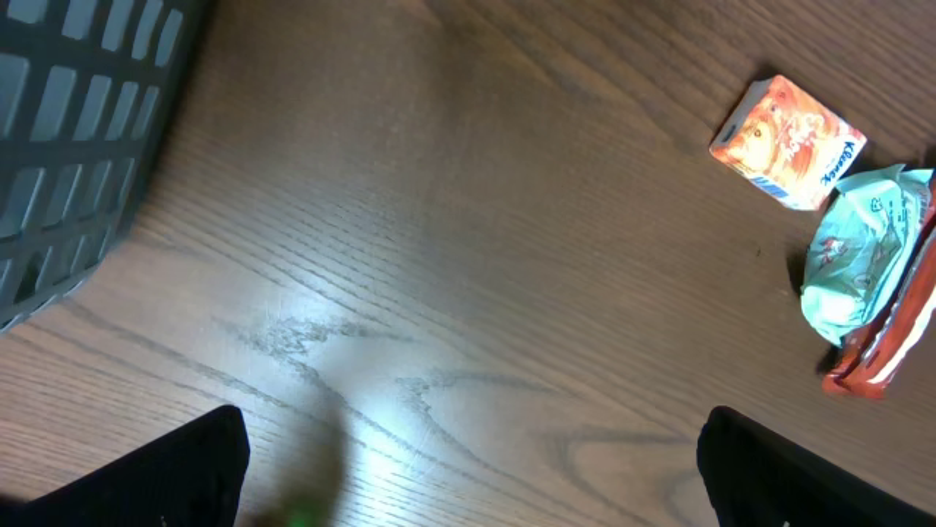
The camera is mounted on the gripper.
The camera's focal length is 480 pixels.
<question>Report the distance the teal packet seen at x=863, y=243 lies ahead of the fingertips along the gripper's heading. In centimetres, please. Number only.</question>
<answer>20.8</answer>
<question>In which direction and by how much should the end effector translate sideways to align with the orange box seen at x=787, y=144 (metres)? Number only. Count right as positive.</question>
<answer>+0.191</answer>
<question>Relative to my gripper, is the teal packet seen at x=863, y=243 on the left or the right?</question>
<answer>right</answer>
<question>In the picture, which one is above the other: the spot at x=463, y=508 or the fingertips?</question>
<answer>the fingertips</answer>
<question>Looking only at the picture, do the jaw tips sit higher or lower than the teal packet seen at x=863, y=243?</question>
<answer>lower</answer>
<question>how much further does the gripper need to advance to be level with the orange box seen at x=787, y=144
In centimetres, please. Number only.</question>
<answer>21.6</answer>
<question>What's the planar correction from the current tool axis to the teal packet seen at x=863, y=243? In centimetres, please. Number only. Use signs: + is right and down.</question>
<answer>[+25.4, +4.9]</answer>
